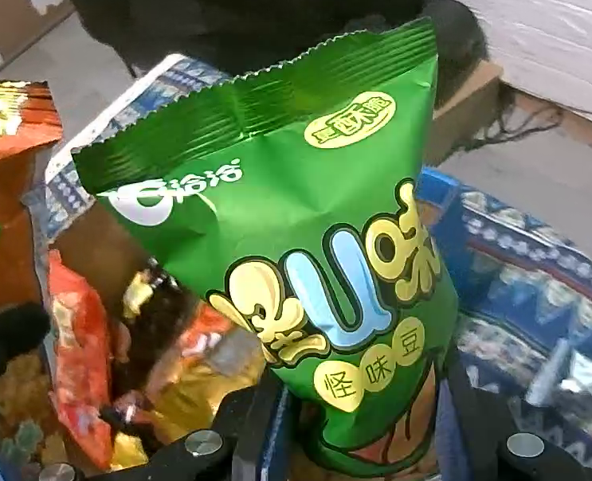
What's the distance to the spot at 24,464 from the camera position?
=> 0.153 m from the camera.
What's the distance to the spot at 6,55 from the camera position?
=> 2.054 m from the camera.
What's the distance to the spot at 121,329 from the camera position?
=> 0.330 m from the camera.
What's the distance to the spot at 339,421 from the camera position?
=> 0.089 m from the camera.
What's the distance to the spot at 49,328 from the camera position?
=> 0.164 m from the camera.
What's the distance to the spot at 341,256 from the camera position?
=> 0.084 m from the camera.
